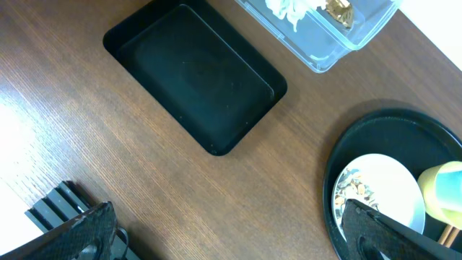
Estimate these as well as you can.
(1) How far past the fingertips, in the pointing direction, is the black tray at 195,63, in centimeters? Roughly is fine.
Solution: 36 centimeters in the pointing direction.
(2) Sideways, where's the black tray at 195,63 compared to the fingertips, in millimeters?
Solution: 66 millimeters to the left, more or less.
